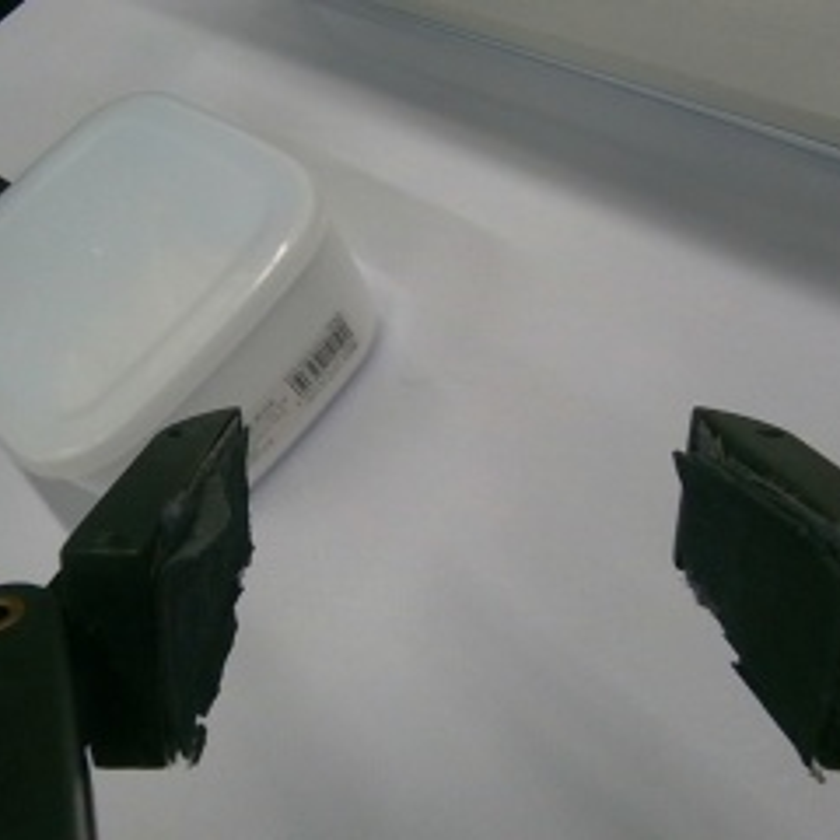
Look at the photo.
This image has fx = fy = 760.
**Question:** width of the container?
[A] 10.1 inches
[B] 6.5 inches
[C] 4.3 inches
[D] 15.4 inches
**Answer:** C

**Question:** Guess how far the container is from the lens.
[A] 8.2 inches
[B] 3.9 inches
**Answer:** A

